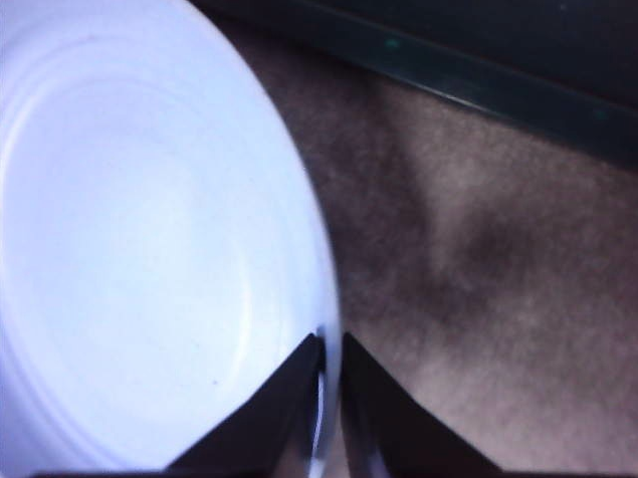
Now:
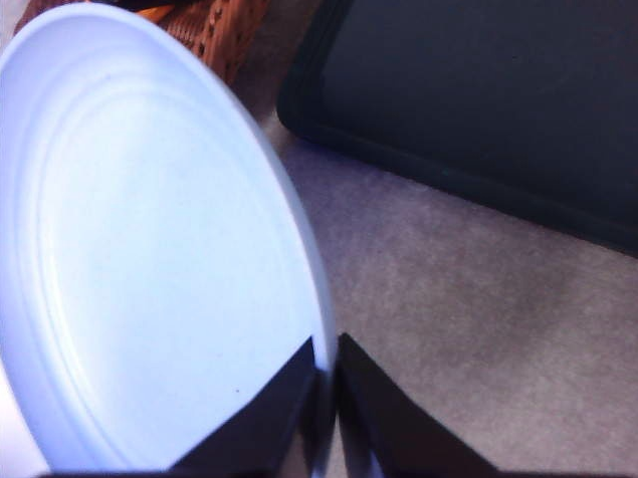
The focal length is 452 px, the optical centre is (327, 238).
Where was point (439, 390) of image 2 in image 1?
hidden
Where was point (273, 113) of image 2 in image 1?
out of view
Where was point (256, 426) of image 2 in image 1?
on the gripper
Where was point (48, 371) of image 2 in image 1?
out of view
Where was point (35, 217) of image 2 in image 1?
out of view
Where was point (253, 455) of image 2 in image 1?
on the gripper
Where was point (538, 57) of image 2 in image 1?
out of view
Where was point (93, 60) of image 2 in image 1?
out of view
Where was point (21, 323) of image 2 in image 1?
out of view
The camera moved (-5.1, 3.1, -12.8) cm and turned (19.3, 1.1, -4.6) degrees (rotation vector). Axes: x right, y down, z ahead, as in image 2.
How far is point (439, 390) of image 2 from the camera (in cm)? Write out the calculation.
Same point in image 1: hidden, so can't triangulate
Depth ≈ 23.5 cm
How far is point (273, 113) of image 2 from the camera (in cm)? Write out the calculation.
Same point in image 1: out of view, so can't triangulate
Depth ≈ 31.5 cm
